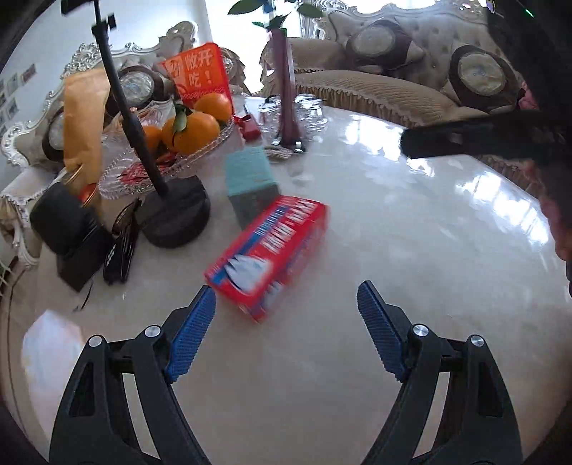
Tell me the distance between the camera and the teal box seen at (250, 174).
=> 212 millimeters or so.
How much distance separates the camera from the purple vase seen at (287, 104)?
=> It's 283 millimeters away.
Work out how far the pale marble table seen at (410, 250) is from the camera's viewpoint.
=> It's roughly 184 millimeters from the lens.
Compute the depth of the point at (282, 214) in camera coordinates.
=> Roughly 184 millimeters from the viewpoint.
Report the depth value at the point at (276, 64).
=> Close to 241 millimeters.
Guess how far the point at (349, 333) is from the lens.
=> The point at (349, 333) sits about 145 millimeters away.
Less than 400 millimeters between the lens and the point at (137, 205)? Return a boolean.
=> True
